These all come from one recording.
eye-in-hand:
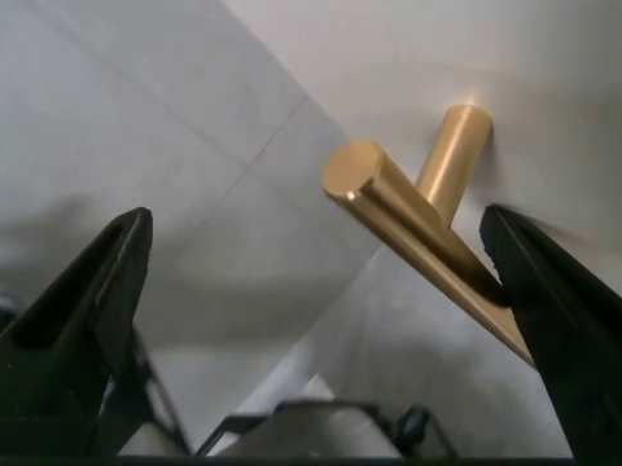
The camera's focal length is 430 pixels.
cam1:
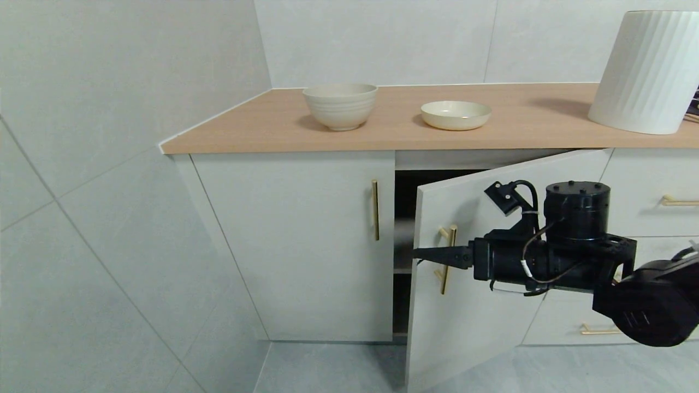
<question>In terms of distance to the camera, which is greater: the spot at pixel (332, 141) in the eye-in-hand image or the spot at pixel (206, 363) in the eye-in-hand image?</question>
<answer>The spot at pixel (206, 363) in the eye-in-hand image.</answer>
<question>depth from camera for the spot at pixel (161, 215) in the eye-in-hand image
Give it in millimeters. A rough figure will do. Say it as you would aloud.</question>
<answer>Six hundred twenty-nine millimetres.</answer>
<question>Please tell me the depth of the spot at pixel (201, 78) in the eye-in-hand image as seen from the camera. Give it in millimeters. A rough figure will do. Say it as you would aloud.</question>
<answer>Five hundred thirty-one millimetres.</answer>
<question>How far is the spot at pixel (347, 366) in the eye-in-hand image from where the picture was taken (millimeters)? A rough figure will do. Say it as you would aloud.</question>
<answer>Eight hundred ninety-seven millimetres.</answer>
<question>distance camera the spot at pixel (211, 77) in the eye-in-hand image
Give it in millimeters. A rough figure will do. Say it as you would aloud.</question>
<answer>Five hundred thirty-five millimetres.</answer>
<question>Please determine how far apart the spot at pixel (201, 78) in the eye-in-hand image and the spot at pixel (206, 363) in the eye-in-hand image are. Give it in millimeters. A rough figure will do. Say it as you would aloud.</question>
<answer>Five hundred seventy-seven millimetres.</answer>
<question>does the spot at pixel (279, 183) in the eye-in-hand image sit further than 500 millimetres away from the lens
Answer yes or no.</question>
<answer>Yes.</answer>
